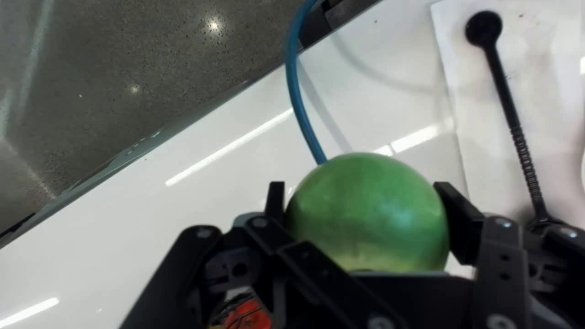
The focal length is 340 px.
Between the green apple at pixel (366, 214) and pixel (35, 279), the one lying at greater depth is pixel (35, 279).
The estimated depth of pixel (66, 108) from the camera is 141.4 cm.
The z-distance from the camera to pixel (1, 14) is 127.0 cm.
Between pixel (79, 161) and pixel (536, 290), the one that comes first in depth is pixel (536, 290).
From the green apple at pixel (366, 214) to pixel (79, 161) it is 174.2 cm.
The camera is separated from pixel (541, 81) by 22.1 cm.
The depth of pixel (19, 309) is 54.7 cm.
